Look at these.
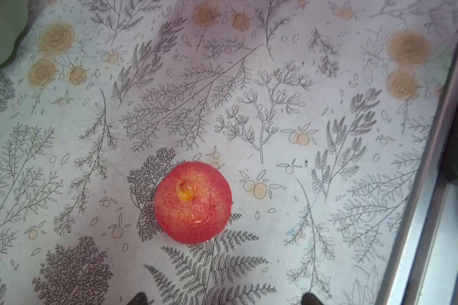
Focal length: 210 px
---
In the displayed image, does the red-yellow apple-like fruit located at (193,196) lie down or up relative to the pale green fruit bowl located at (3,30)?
down
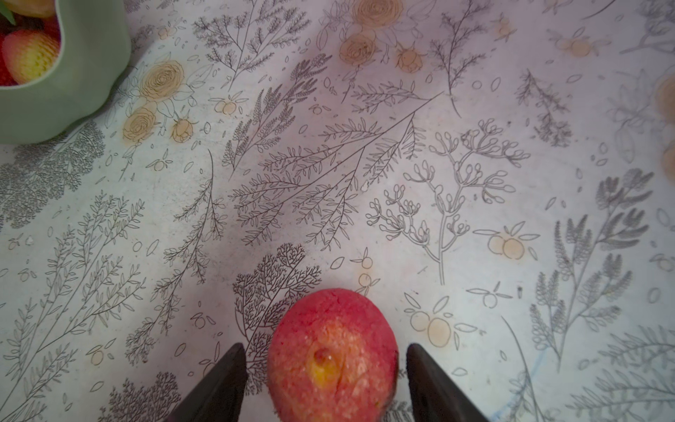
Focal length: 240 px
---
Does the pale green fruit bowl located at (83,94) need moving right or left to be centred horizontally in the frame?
right
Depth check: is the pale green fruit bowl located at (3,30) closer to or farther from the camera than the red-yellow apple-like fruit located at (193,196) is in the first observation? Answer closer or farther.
farther
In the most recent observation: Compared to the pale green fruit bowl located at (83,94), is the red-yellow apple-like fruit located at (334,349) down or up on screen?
down
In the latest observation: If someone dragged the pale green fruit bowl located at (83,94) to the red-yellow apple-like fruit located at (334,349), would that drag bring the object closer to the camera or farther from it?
closer
